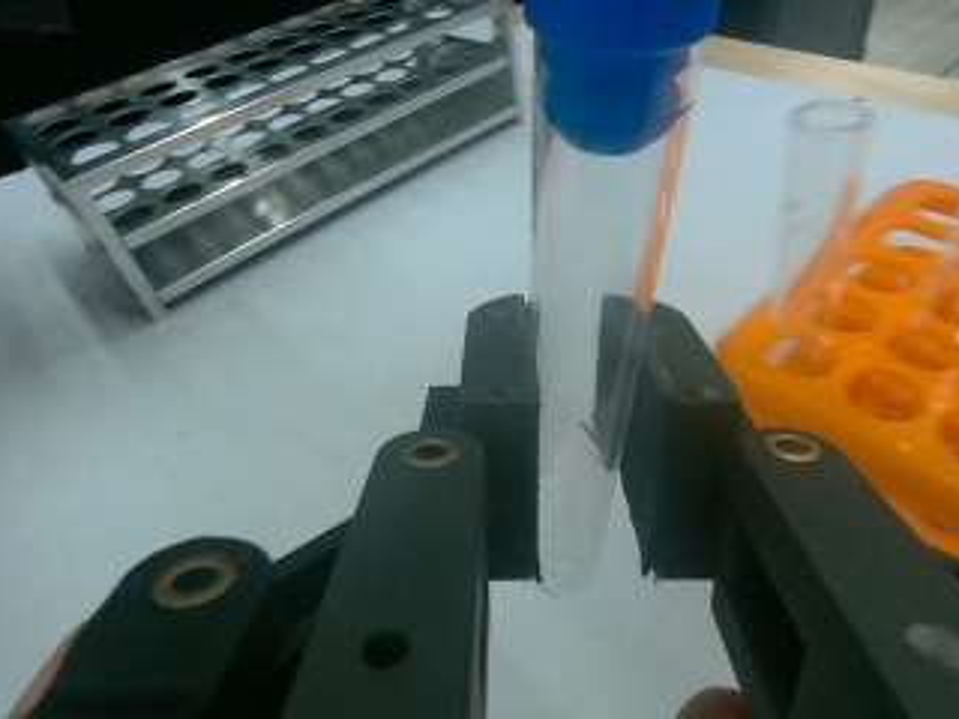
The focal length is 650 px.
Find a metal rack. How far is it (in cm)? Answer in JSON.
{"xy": [199, 187], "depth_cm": 30.2}
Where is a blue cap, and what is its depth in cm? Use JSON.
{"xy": [588, 91], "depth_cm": 4.8}
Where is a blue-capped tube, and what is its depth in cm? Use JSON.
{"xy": [618, 199], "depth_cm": 5.5}
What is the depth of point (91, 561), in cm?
21.2
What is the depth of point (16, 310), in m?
0.325
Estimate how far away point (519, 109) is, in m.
0.400
